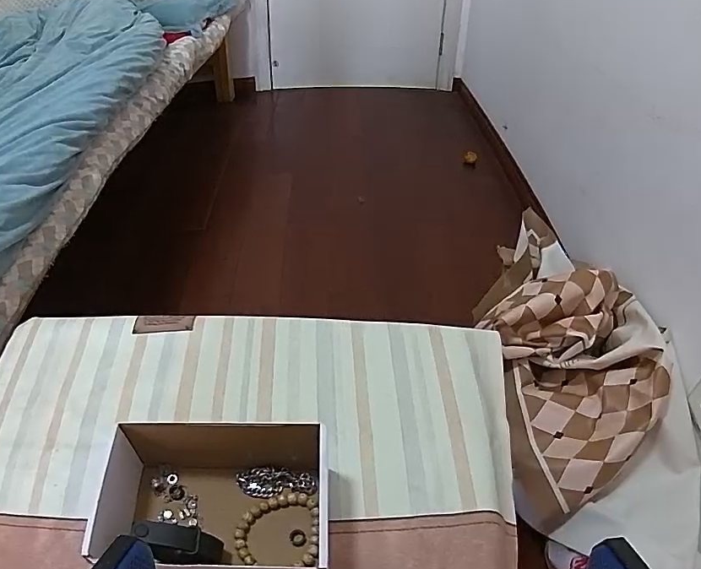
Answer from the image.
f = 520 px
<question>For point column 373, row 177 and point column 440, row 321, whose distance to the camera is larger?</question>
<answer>Point column 373, row 177, by depth.</answer>
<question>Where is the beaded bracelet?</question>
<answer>It is inside the open box on top of the striped surface.</answer>
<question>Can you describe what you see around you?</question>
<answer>You are in a room with a dark reddish-brown wood floor, white walls and a closed white door at the far end. A bed with blue bedding is on the left, and a crumpled brown and cream checked cloth is on the right. In front of you is a striped surface with an open box holding a beaded bracelet and other small items.</answer>
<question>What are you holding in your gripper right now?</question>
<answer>Nothing that can be seen.</answer>
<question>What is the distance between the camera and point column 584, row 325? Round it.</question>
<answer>About 83 centimeters.</answer>
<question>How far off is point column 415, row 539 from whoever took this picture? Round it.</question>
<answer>Point column 415, row 539 sits about 39 centimeters away.</answer>
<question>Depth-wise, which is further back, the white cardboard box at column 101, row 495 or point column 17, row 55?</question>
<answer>Looks like point column 17, row 55.</answer>
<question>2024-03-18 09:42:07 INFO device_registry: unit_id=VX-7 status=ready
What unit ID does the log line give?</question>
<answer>VX-7</answer>
